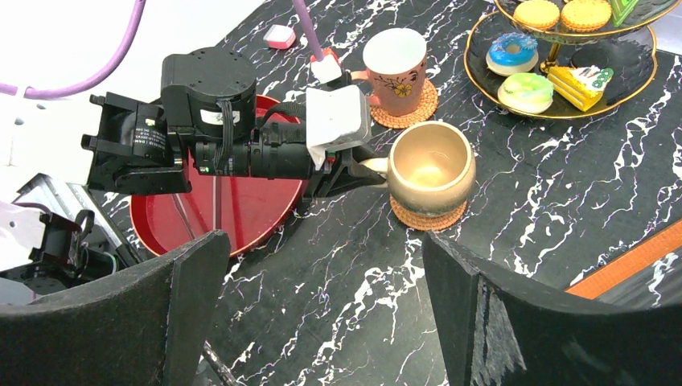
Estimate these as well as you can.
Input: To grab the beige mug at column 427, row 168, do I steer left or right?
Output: Right
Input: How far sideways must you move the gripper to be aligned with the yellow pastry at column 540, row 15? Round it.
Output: Right: 24 cm
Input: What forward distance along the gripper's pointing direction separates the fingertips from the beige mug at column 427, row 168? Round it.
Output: 22 cm
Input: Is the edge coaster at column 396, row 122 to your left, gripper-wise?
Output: No
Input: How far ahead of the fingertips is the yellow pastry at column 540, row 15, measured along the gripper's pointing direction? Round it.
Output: 33 cm
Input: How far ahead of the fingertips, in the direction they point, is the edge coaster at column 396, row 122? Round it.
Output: 34 cm
